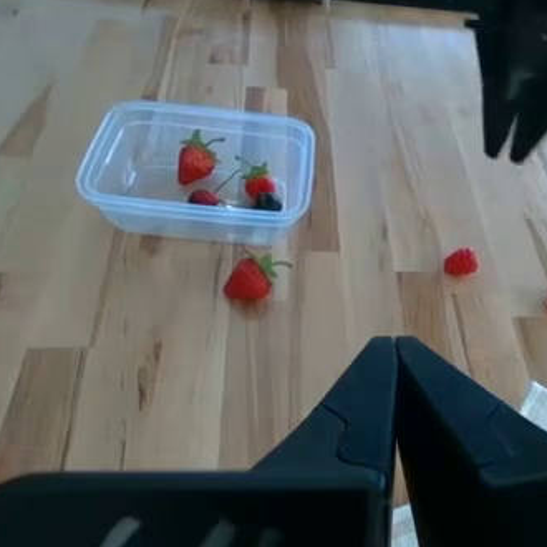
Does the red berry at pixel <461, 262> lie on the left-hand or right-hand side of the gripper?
Right.
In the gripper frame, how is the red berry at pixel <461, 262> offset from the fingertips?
Right by 89 mm, down by 102 mm and forward by 334 mm.
